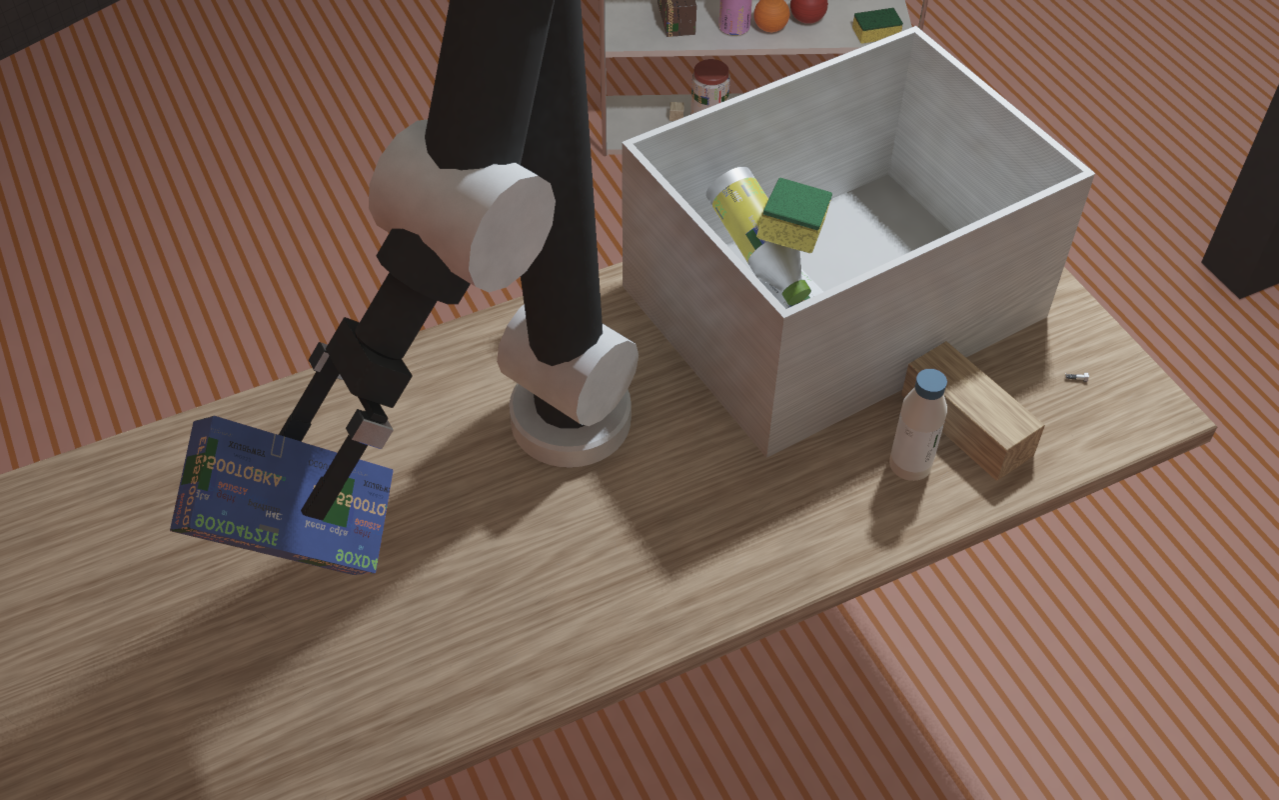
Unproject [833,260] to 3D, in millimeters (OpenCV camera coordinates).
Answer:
(235, -168, 1720)

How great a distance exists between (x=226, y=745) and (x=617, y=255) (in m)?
1.792

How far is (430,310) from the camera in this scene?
3.766 ft

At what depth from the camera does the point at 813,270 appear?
1709 mm

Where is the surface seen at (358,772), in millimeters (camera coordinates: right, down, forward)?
(-256, 339, 1298)

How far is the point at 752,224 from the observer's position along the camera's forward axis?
156.1 centimetres

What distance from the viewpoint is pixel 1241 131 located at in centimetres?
323.1

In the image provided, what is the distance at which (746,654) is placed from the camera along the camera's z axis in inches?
93.11

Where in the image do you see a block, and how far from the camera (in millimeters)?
[979,413], 1503 millimeters

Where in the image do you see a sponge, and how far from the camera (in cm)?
(794, 215), 149.4 cm

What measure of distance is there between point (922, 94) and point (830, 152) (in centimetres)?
12.6

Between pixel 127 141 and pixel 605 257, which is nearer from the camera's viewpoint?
pixel 605 257

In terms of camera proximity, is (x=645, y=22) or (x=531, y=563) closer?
(x=531, y=563)

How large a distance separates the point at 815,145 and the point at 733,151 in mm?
128

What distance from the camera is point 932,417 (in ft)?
4.712

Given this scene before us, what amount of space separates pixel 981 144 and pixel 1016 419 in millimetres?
339

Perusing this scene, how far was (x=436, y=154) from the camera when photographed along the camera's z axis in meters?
1.088

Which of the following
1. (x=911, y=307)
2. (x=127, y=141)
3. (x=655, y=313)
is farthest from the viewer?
(x=127, y=141)

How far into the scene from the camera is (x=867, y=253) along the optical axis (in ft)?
5.670
